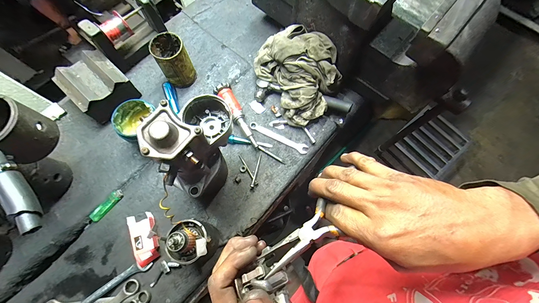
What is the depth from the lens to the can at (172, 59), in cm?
56.8
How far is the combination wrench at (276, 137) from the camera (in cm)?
57.4
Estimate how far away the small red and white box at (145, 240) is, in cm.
48.7
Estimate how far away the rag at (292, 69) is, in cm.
55.8
